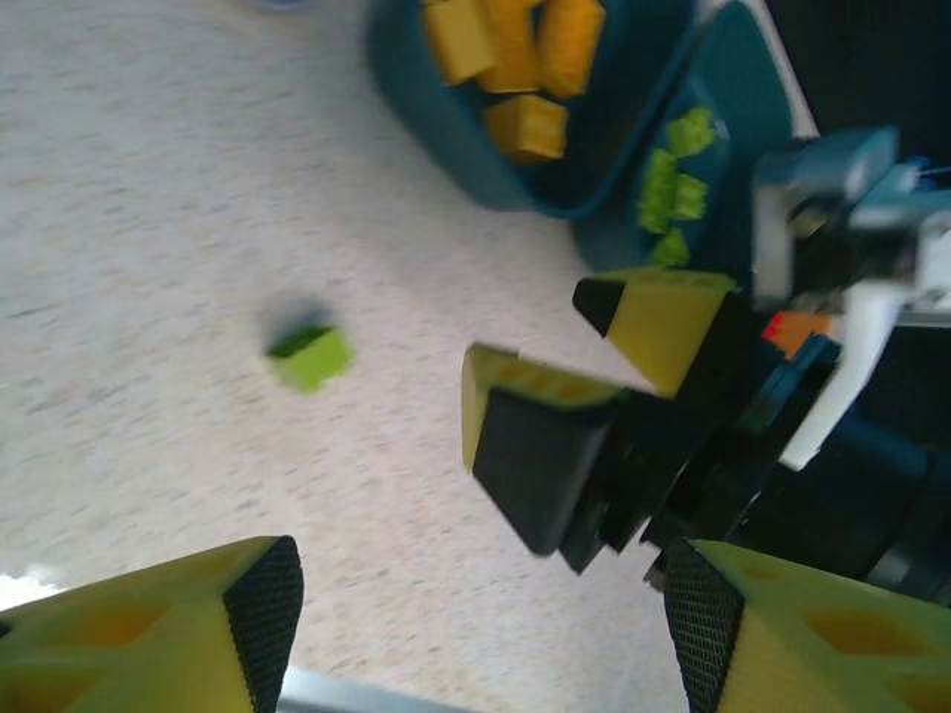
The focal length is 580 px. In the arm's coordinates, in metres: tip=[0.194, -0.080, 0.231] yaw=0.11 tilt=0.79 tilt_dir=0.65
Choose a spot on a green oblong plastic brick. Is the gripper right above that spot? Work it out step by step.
Green oblong plastic brick: pixel (312, 355)
Spot straight below the gripper: (165, 394)
Error right in the image ≈ 0.059 m
Error up in the image ≈ 0.017 m
Image right, in the arm's axes = (cos(yaw), sin(yaw)) = (cos(0.11), sin(0.11)) = (0.994, 0.110)
Image up, in the arm's axes = (-sin(yaw), cos(yaw)) = (-0.110, 0.994)
Move = error right × image right + error up × image up = 0.059 × (0.994, 0.110) + 0.017 × (-0.110, 0.994) = (0.057, 0.023) m
Goal = tip + move = (0.194, -0.080) + (0.057, 0.023) = (0.251, -0.057) m
Length of the move = √(0.057² + 0.023²) = 0.061 m
Lined up (within 0.02 m)? 0.061 ≥ 0.02, so no
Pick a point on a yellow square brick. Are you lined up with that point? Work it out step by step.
Yellow square brick: pixel (526, 125)
Spot straight below the gripper: (165, 394)
Error right in the image ≈ 0.189 m
Error up in the image ≈ 0.146 m
Image right, in the arm's axes = (cos(yaw), sin(yaw)) = (cos(0.11), sin(0.11)) = (0.994, 0.110)
Image up, in the arm's axes = (-sin(yaw), cos(yaw)) = (-0.110, 0.994)
Move = error right × image right + error up × image up = 0.189 × (0.994, 0.110) + 0.146 × (-0.110, 0.994) = (0.172, 0.166) m
Goal = tip + move = (0.194, -0.080) + (0.172, 0.166) = (0.366, 0.086) m
Length of the move = √(0.172² + 0.166²) = 0.239 m
Lined up (within 0.02 m)? 0.239 ≥ 0.02, so no
